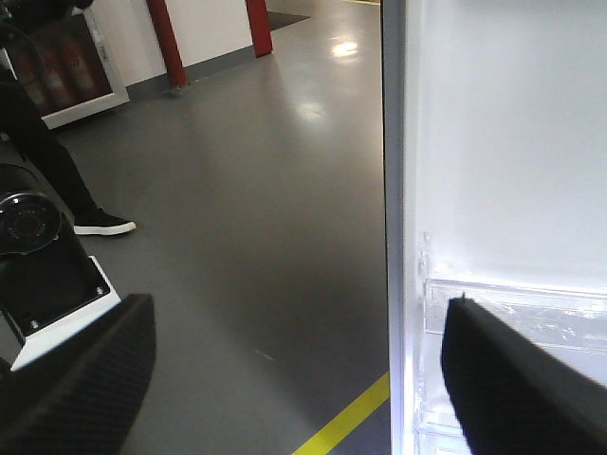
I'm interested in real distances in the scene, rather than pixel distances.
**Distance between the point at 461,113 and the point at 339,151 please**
Approx. 6 feet

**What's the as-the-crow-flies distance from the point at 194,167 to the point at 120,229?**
Approx. 2 feet

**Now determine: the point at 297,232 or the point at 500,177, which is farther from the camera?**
The point at 297,232

